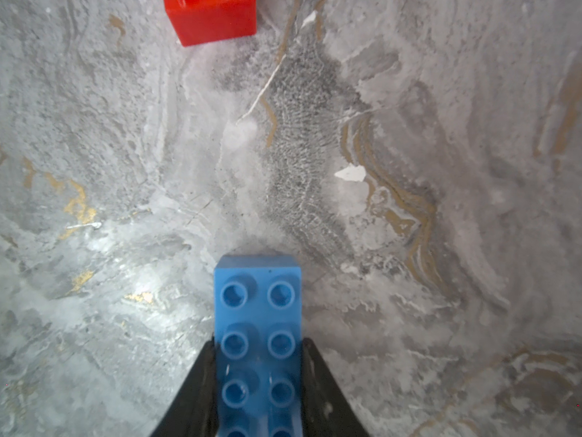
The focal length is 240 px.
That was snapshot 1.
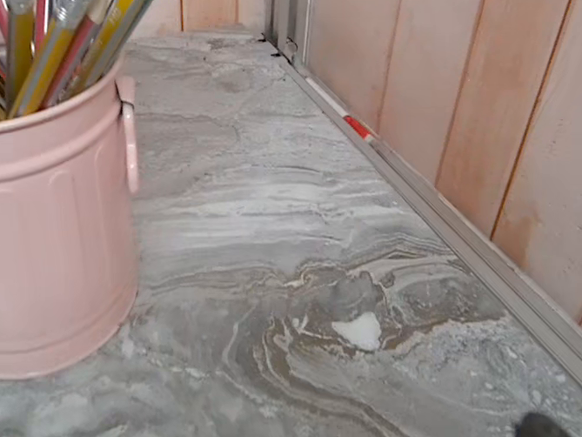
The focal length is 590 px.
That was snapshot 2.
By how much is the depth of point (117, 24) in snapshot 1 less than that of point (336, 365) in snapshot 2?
17.7cm
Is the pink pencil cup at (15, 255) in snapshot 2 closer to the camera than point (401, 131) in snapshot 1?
No
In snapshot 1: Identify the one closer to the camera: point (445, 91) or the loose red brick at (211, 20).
The loose red brick at (211, 20)
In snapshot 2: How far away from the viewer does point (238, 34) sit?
Around 50.8cm
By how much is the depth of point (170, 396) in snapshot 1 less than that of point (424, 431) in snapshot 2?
14.8cm
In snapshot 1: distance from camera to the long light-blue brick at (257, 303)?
Around 8.6cm
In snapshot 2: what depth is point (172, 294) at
Around 28.8cm
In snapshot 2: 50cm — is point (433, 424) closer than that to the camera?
Yes
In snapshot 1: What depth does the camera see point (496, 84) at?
Around 11.6cm
